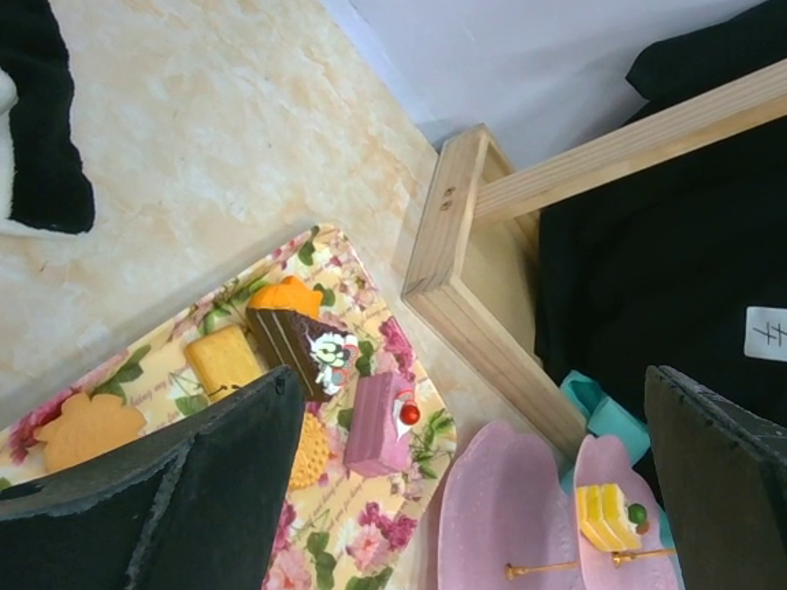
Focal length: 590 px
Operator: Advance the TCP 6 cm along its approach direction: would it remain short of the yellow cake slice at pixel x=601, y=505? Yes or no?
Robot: Yes
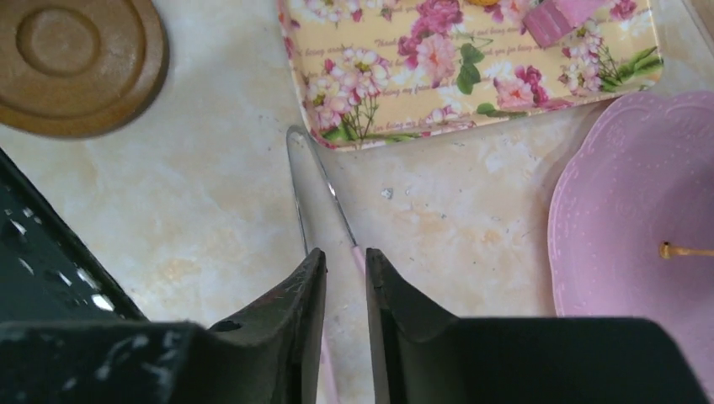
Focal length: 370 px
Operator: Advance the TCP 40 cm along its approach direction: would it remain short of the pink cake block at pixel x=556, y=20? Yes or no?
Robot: No
